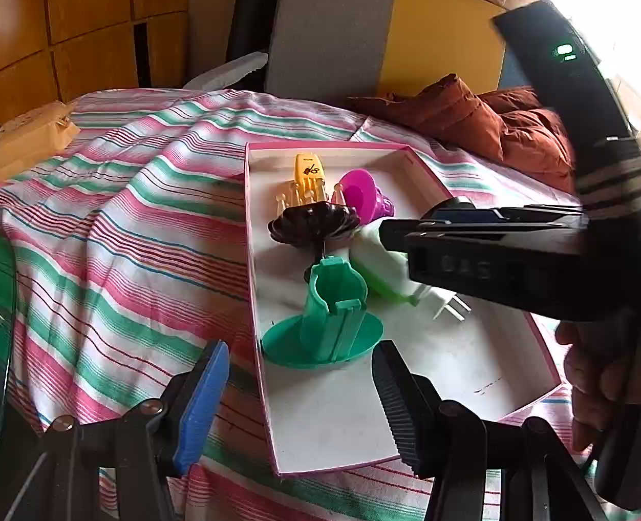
[request] Could you tell me how far apart the teal holder at (327, 320) and the yellow toy at (308, 172) really are?
[reply] 6.3 inches
[request] Does the camera see the pink-rimmed white box at (481, 366) from a shorter distance than the rust-brown jacket at (496, 125)?
[reply] Yes
[request] Which is nearer to us in this shot, the yellow toy at (308, 172) or the dark brown stand at (315, 223)?
[reply] The dark brown stand
